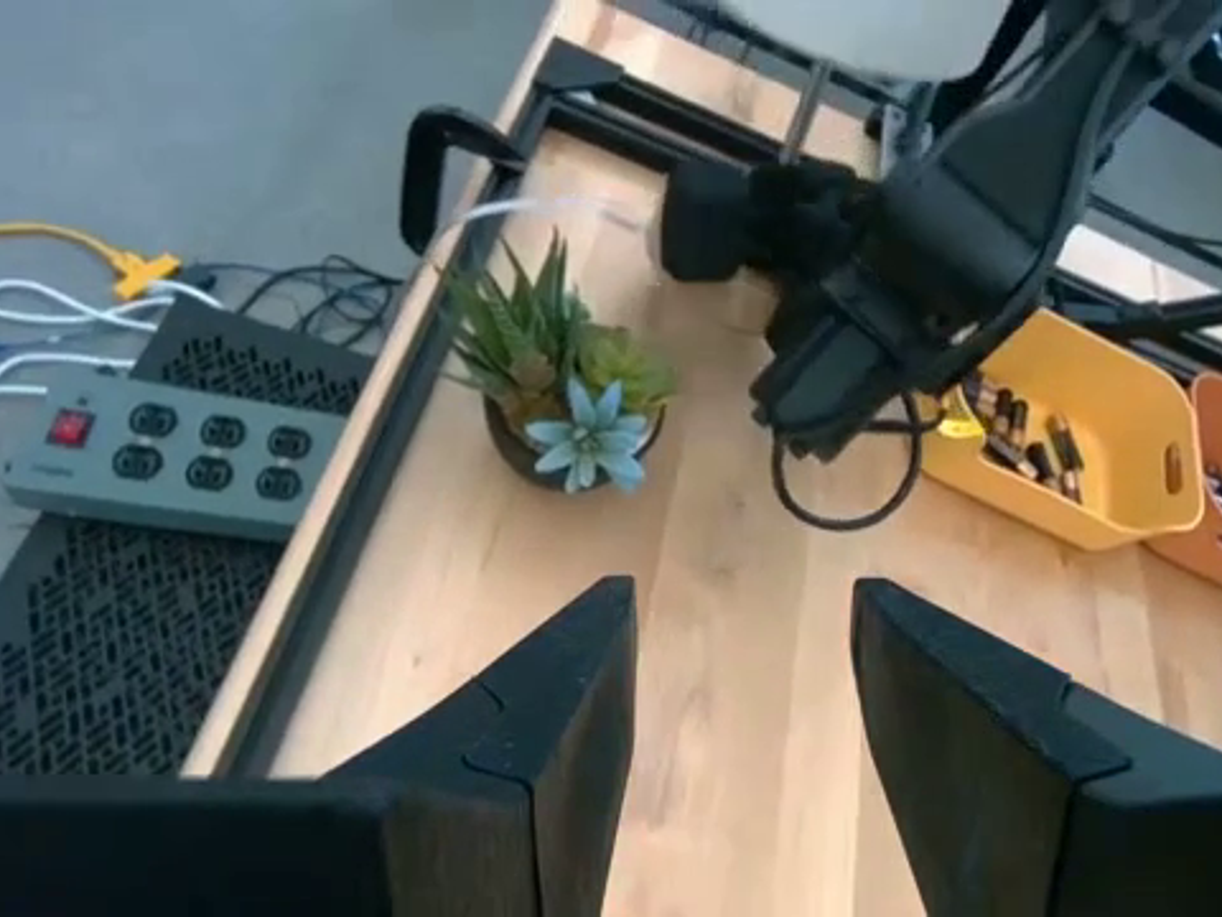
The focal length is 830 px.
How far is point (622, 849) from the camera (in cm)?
41.0
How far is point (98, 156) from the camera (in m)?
1.438
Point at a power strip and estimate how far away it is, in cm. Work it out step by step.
Position in the image: (159, 457)
Edge pixels: (162, 526), (183, 390)
Size in the image = sqrt((183 - 162)^2 + (526 - 390)^2) = 138 px
Real size: about 11.4 cm
Depth = focal length * real size / size in the image = 830 * 11.4 / 138 = 68.6 cm
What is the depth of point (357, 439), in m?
0.451
